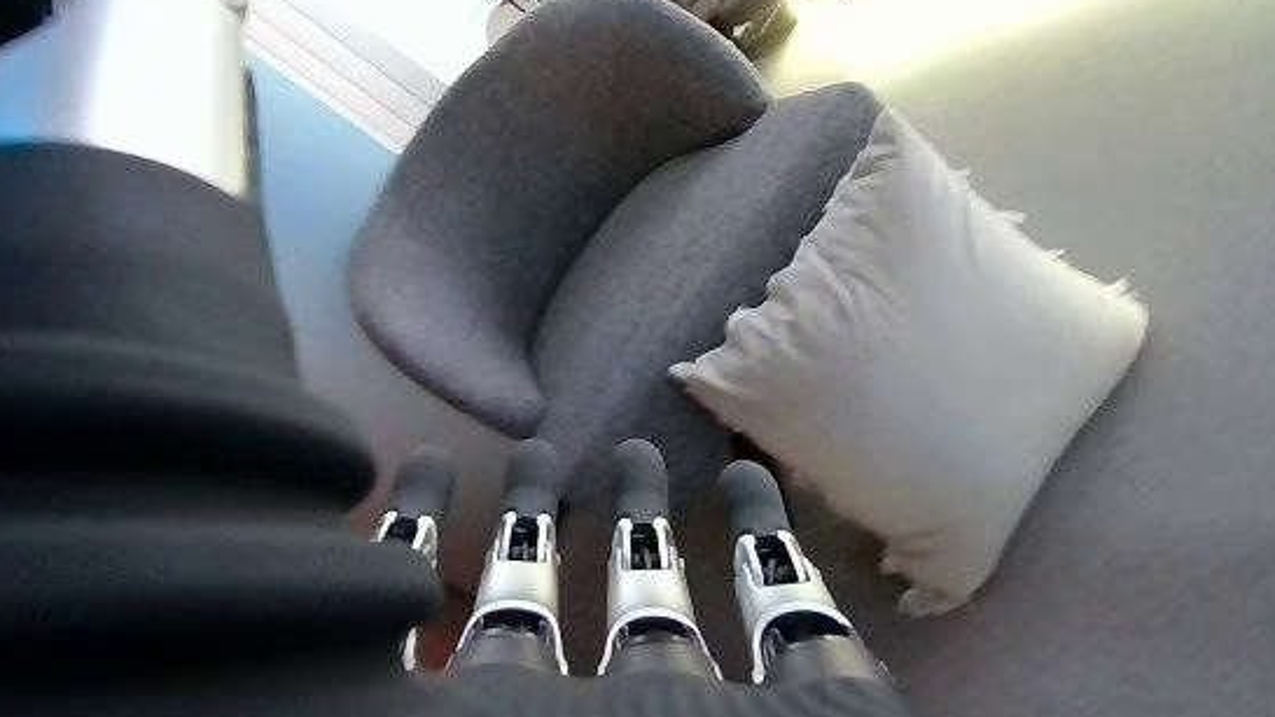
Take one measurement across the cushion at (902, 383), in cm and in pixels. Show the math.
True size: about 35.3 cm
Edges: (817, 487), (1024, 237)
Size in the image = sqrt((1024 - 817)^2 + (487 - 237)^2) = 325 px
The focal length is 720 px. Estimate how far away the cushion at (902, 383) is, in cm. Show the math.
Distance = focal length * true size / size in the image = 720 * 35.3 / 325 = 78.2 cm
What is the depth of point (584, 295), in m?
1.187
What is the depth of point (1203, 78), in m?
0.965
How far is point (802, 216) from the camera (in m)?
0.907
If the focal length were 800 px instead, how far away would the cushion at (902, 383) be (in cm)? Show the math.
Distance = focal length * true size / size in the image = 800 * 35.3 / 325 = 86.9 cm
